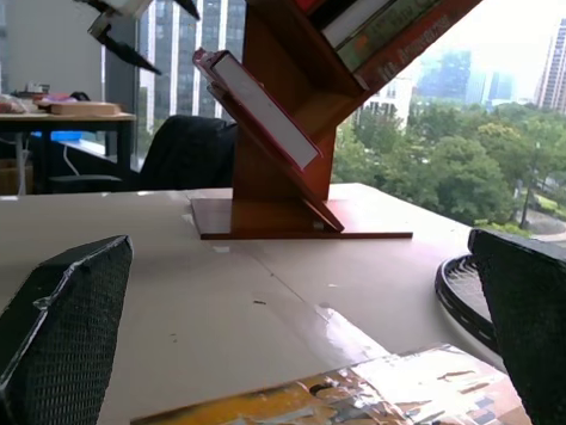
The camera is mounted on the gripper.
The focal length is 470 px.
Query: Distance from camera to the point at 282,423: does it exceed 100 mm?
Result: yes
Query: Could you figure out which of the point at 453,352 and the spot @ 258,111 is farther away?
Result: spot @ 258,111
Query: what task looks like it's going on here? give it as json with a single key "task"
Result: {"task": "handling books at a wooden bookshelf on a table"}
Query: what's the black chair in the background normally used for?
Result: sitting on
Query: Going by depth from the camera, is the point at 281,315 the nearer one relative to the point at 533,395?
Result: no
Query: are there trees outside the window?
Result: yes, there are
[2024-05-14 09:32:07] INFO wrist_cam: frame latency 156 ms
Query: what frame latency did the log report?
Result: the log reported a frame latency of 156 ms.
